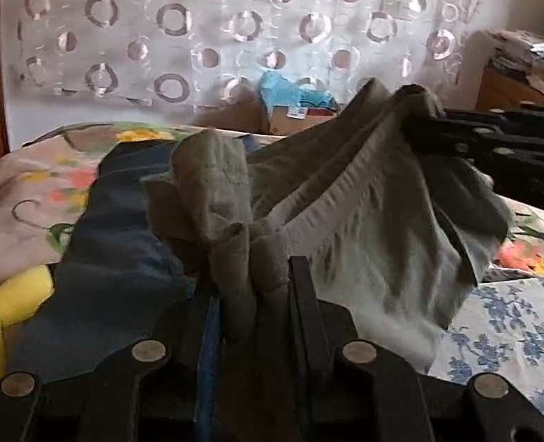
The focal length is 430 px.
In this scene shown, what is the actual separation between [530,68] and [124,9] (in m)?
1.901

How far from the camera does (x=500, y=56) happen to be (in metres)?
1.903

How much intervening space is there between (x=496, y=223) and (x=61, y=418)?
180 mm

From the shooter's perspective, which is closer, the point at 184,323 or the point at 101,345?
the point at 184,323

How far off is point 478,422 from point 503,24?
93.55 inches

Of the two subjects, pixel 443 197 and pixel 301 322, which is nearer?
pixel 301 322

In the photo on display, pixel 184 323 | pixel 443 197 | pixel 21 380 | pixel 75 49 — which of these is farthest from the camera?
pixel 75 49

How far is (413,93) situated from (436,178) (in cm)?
4.8

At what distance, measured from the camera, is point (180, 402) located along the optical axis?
7.1 cm

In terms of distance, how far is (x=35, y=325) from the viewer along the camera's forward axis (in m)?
0.199

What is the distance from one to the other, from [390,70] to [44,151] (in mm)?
1600

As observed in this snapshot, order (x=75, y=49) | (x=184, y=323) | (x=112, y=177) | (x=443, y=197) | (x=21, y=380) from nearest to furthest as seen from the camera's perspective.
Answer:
(x=21, y=380) → (x=184, y=323) → (x=443, y=197) → (x=112, y=177) → (x=75, y=49)

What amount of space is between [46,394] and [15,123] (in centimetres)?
220.9

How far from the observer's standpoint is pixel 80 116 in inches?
73.83

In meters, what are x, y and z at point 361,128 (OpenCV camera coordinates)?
(0.039, -0.040, 0.183)

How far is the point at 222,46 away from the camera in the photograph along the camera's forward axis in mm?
1789

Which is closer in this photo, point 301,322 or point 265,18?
point 301,322

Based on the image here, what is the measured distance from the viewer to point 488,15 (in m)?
1.821

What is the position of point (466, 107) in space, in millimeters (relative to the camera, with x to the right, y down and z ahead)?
(1045, -576, 2092)

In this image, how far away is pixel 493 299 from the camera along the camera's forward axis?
399 mm

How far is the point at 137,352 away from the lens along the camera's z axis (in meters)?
0.078

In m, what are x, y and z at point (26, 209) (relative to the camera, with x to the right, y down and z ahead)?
(-0.455, -0.012, 0.717)

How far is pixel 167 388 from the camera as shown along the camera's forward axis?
0.243 feet
